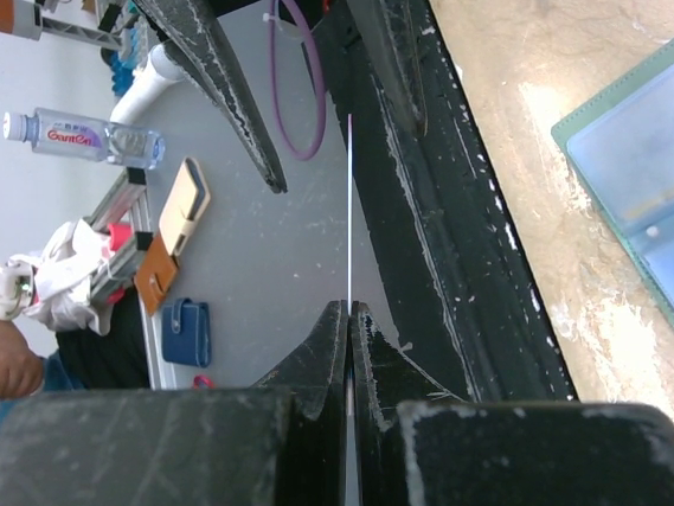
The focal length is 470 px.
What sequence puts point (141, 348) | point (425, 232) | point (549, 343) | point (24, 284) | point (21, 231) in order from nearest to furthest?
1. point (549, 343)
2. point (425, 232)
3. point (141, 348)
4. point (24, 284)
5. point (21, 231)

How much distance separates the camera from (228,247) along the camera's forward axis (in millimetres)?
531

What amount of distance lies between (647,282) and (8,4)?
716 millimetres

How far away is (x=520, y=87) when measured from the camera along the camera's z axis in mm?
291

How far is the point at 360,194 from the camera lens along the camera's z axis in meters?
0.384

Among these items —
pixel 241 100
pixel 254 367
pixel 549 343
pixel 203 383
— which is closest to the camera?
pixel 241 100

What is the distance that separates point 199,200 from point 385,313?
0.301m

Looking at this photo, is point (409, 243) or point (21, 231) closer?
point (409, 243)

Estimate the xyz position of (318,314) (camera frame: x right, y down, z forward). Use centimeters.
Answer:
(-1.7, 5.5, 41.9)

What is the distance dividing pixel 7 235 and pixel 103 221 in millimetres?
1688

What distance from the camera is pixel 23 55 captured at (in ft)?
7.431

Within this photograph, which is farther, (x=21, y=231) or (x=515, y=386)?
(x=21, y=231)

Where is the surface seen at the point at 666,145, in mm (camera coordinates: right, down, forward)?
(168, -55, 229)

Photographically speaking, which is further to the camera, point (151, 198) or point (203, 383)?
point (151, 198)

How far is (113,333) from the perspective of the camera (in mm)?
841

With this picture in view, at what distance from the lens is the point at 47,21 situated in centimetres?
60.0

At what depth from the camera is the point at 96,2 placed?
1.066m

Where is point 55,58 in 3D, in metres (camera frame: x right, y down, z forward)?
(-1.395, -0.962, 2.338)

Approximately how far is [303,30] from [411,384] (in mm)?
426

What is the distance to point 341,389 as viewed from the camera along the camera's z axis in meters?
0.081

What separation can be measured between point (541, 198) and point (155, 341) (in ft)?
1.871

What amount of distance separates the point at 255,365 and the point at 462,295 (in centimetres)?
25.9

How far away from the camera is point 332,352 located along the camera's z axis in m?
0.097
